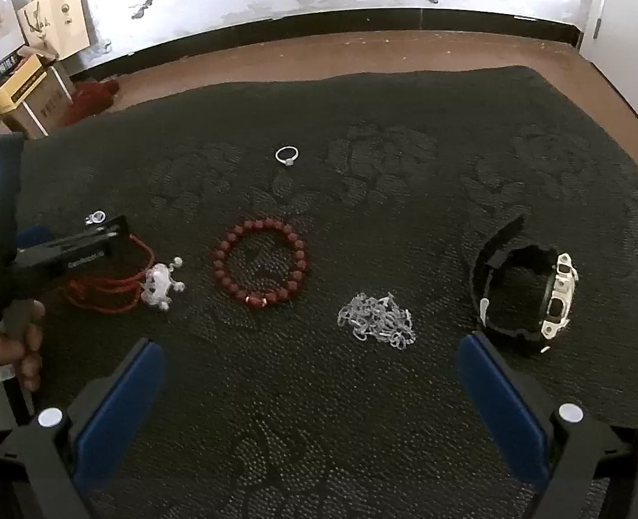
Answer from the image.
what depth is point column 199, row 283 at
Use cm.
approx. 24.1 centimetres
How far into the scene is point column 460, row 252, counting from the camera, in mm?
approx. 229 millimetres
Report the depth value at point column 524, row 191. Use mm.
approx. 249 millimetres
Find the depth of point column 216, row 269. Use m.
approx. 0.241 metres
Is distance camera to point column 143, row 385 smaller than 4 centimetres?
no
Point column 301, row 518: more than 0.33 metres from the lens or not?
no
